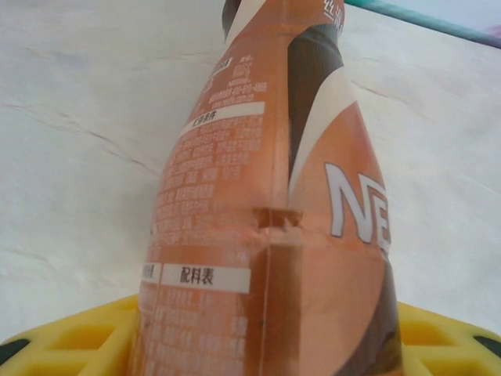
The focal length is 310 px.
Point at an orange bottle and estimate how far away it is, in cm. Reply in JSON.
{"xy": [268, 280], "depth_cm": 4.9}
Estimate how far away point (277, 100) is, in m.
0.063
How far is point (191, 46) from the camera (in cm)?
13.6
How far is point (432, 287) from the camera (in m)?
0.165
